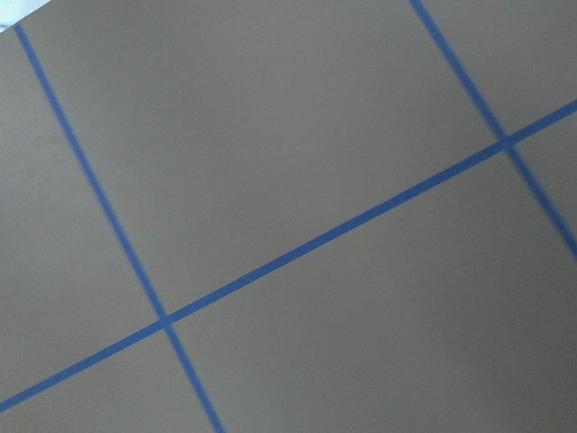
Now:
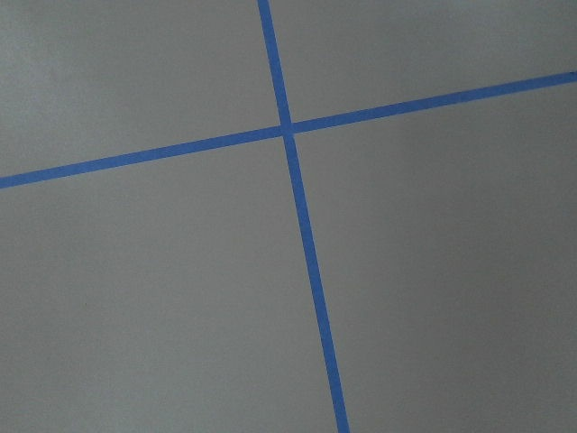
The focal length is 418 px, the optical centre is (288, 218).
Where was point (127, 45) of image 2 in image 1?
[7, 305]
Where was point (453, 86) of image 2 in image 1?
[265, 259]
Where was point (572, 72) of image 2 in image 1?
[363, 215]
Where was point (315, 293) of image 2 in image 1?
out of view
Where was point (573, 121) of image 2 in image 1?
[377, 258]
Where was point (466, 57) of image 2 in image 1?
[269, 231]
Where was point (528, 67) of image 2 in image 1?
[324, 223]
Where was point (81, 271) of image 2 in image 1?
out of view
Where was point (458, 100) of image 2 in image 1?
[273, 271]
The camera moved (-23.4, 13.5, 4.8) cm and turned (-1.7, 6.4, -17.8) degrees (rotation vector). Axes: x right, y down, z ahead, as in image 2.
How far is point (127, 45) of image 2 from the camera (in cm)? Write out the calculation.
Same point in image 1: (7, 305)
Lens distortion: small
With the camera's turn undone = (7, 305) rotated by (1.7, -6.4, 17.8) degrees = (-78, 194)
Disparity in x = -78 − 127 = -205 px
Pixels from centre = -78 − 288 = -366 px
Depth = (focal length × move right − pixels from centre × move ahead) / disparity = (418 × (-23.4) − (-366) × 4.8) / (-205) = (-9781.2 − (-1756.8)) / (-205) = -8024.4 / (-205) = 39.1 cm
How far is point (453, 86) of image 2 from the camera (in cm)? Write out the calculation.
Same point in image 1: (265, 259)
Lens distortion: small
With the camera's turn undone = (265, 259) rotated by (1.7, -6.4, 17.8) degrees = (209, 231)
Disparity in x = 209 − 453 = -244 px
Pixels from centre = 209 − 288 = -79 px
Depth = (focal length × move right − pixels from centre × move ahead) / disparity = (418 × (-23.4) − (-79) × 4.8) / (-244) = (-9781.2 − (-379.2)) / (-244) = -9402 / (-244) = 38.5 cm
